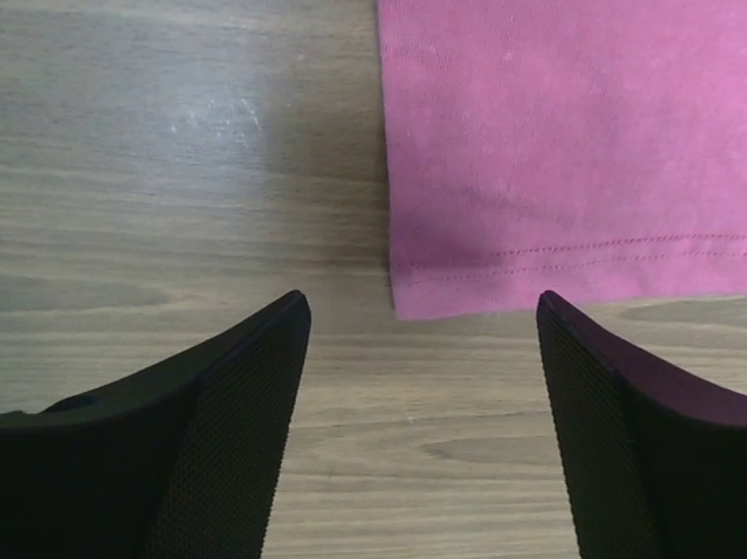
[request] How far does the hand need to go straight ahead to be even with the cloth at (632, 87) (cm)? Reply in plain English.
[reply] 4.2 cm in the pointing direction.
[request] Camera view: the cloth at (632, 87) left or right of the gripper? Reply in plain English.
[reply] Pretty sure it's right.
